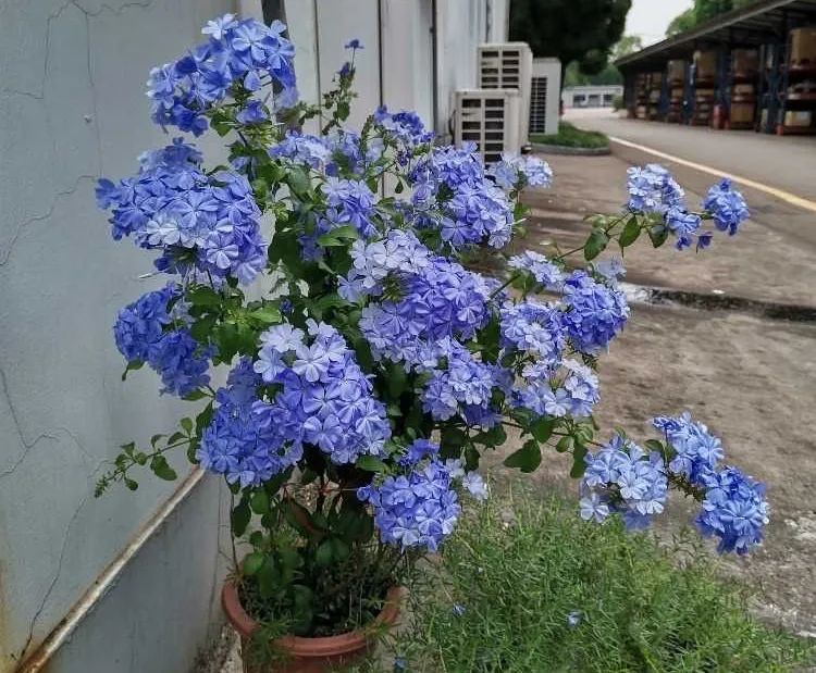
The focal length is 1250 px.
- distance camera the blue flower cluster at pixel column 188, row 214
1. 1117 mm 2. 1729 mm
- 2
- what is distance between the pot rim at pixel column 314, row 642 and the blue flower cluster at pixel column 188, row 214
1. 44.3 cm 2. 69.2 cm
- 2
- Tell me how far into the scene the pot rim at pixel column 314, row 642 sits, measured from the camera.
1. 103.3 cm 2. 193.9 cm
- 2
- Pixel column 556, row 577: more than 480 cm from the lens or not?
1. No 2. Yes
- 1
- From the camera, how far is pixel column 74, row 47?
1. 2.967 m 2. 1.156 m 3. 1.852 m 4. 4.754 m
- 3
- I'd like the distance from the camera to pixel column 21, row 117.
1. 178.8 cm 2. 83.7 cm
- 1
